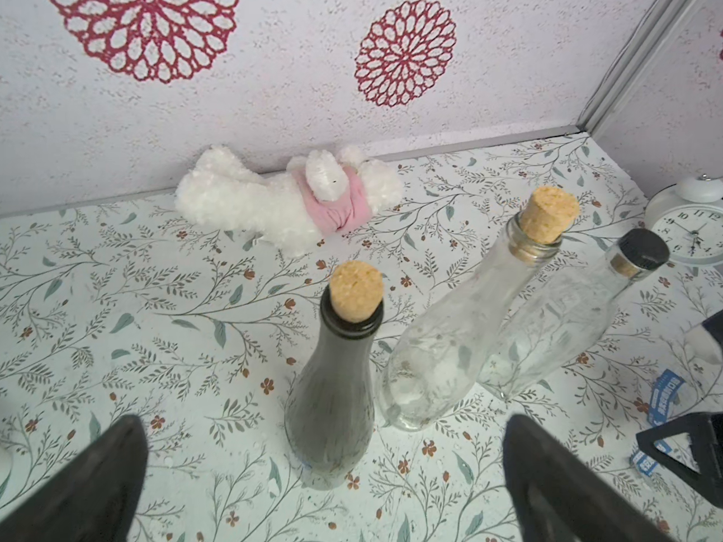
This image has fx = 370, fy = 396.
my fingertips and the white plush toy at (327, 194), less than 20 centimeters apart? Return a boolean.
False

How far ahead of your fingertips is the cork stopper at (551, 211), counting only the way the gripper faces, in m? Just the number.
0.103

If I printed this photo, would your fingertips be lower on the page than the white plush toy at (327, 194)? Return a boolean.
True

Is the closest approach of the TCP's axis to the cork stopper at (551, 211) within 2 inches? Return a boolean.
False

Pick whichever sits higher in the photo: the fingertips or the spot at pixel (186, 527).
The fingertips

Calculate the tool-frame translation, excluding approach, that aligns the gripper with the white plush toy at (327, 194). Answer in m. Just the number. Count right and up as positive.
-0.003, -0.095

